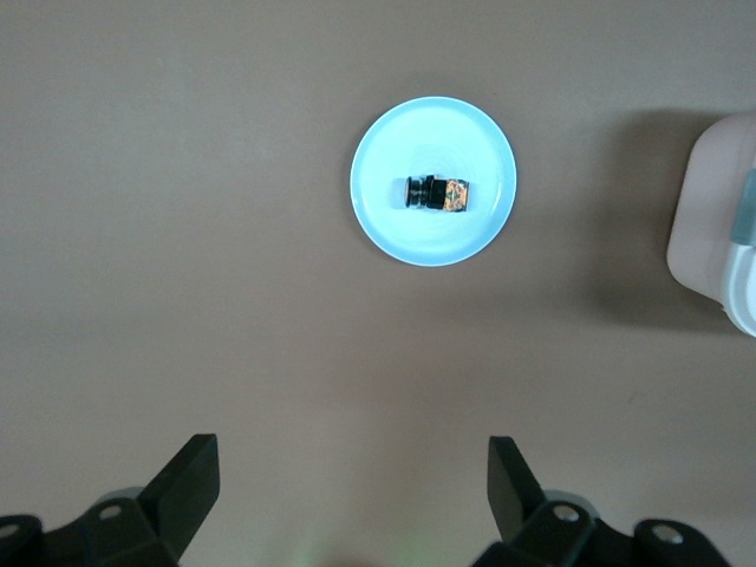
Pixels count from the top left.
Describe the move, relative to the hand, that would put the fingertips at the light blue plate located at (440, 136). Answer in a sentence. The displacement from the fingertips to the light blue plate in the end-effector frame is 3.0 in to the right, 7.9 in up and 14.5 in forward.
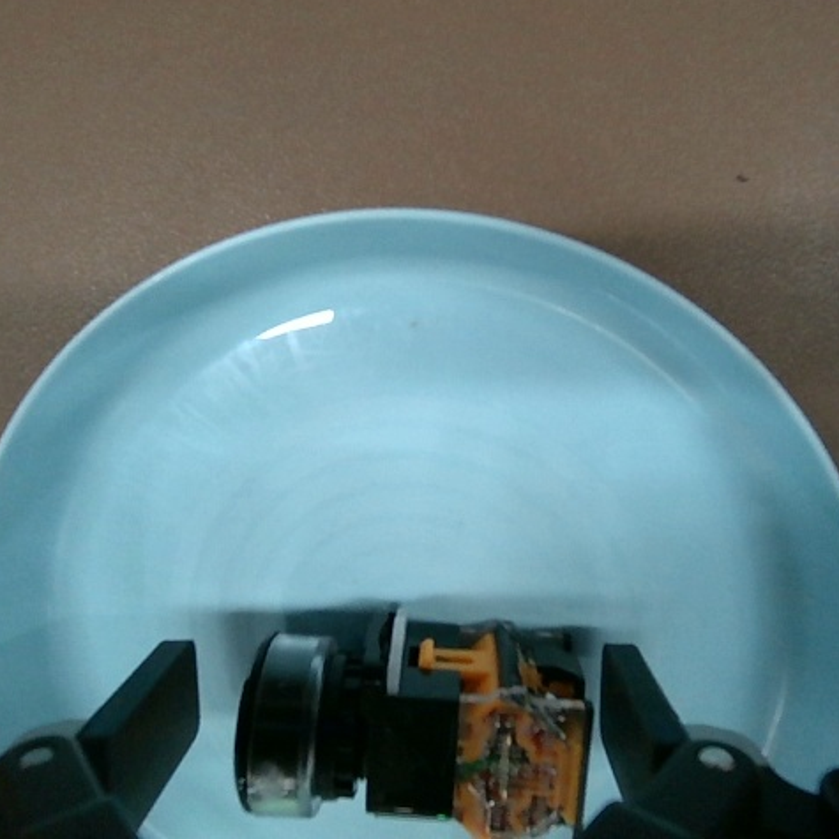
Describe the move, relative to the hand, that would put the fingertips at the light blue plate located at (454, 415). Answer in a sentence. The displacement from the fingertips to the light blue plate in the end-effector frame is 0.5 in to the right, 2.6 in up and 0.6 in back.
